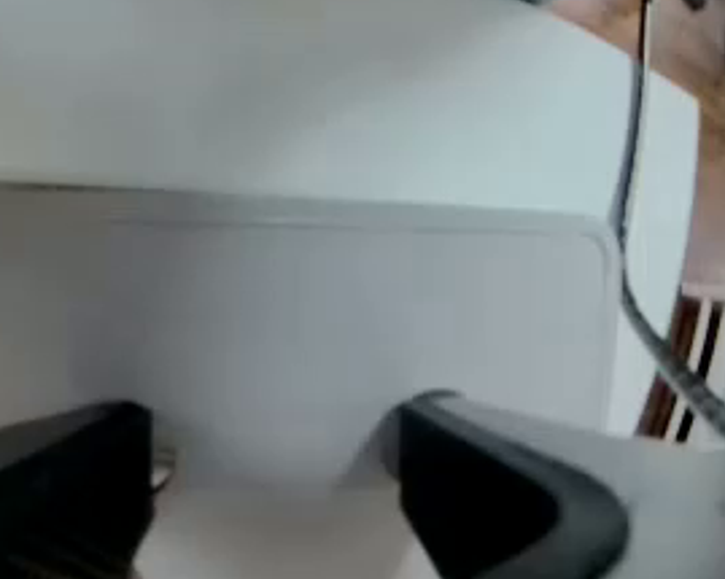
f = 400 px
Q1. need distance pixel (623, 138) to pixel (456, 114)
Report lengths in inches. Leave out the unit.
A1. 3.5

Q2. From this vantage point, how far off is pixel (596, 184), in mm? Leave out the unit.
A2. 173

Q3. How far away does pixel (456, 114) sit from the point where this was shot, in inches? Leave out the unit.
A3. 6.0

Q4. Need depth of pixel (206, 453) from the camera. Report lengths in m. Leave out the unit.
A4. 0.096

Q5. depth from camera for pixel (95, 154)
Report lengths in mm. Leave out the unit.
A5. 121

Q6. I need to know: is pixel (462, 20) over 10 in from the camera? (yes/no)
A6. No.

